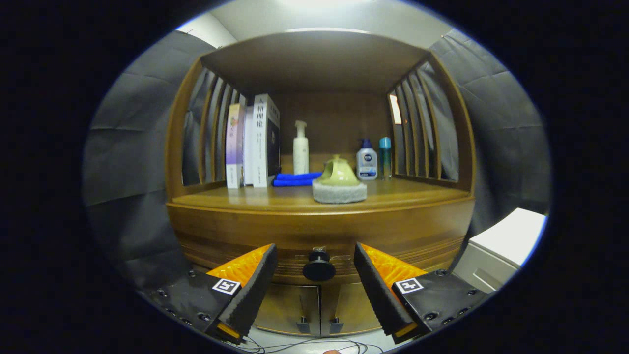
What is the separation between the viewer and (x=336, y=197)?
197mm

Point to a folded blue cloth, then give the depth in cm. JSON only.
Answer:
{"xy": [295, 178], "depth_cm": 37.4}

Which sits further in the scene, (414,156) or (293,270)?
(414,156)

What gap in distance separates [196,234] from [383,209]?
11.25 inches

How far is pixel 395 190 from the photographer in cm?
28.4

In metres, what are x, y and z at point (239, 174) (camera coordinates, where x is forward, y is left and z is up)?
(0.356, 0.190, 0.024)

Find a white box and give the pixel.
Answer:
[506,243]

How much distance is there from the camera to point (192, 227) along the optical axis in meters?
0.19

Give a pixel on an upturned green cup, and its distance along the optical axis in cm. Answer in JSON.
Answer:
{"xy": [339, 172], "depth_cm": 21.4}

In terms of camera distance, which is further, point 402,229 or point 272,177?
point 272,177

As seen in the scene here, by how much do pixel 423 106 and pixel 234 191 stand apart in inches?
20.18

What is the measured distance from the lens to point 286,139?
1.719ft

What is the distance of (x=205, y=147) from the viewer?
30.1 cm

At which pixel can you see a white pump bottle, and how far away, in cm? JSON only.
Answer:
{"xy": [300, 148], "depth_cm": 42.9}

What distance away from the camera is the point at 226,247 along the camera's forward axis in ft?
0.64

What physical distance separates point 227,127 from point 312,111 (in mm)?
308

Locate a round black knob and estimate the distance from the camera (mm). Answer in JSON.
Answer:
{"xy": [319, 267], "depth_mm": 155}

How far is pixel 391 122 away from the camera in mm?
500

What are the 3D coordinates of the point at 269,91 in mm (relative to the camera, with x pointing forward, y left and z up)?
(467, 175, 376)

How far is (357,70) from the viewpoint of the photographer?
0.34 metres

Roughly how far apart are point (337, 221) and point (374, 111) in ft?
1.69

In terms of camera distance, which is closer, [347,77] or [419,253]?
[419,253]

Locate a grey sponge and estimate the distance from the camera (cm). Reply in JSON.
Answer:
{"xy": [339, 192], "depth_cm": 19.6}
